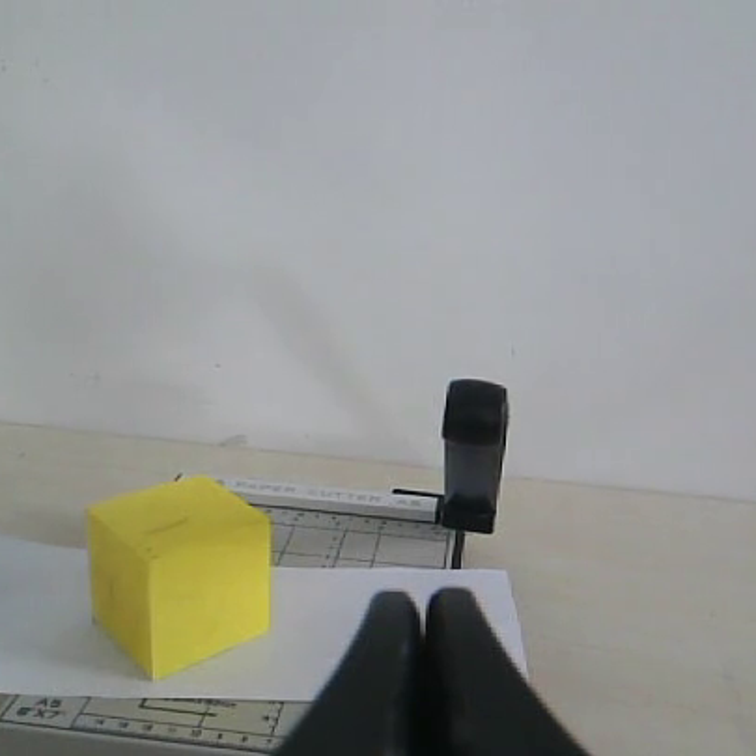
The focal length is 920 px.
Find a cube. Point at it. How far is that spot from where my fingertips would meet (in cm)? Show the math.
Where the fingertips would meet: at (424, 651), depth ~ 12.0 cm
Cube: at (176, 549), depth ~ 39.4 cm
Forward = object depth - fingertip depth = 39.4 - 12.0 = 27.4 cm
Right of the fingertips ~ -10.7 cm
Down from the fingertips ~ 2.9 cm
Total distance = sqrt(forward**2 + right**2 + down**2) = sqrt(27.4**2 + (-10.7)**2 + 2.9**2) = 29.6 cm
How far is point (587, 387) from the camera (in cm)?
66.4
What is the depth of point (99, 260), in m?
0.671
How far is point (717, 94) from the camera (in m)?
0.575
